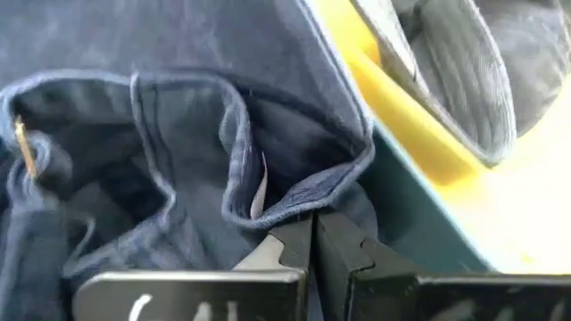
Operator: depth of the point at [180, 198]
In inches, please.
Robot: I'd say 4.5 inches.
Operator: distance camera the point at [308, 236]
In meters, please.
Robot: The depth is 0.074 meters.
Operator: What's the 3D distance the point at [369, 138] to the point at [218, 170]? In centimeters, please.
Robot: Around 5.7 centimeters, point to point.
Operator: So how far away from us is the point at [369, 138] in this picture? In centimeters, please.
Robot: Close to 9.1 centimeters.
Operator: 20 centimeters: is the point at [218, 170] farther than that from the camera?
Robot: No.
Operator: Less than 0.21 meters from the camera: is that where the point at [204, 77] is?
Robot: Yes.
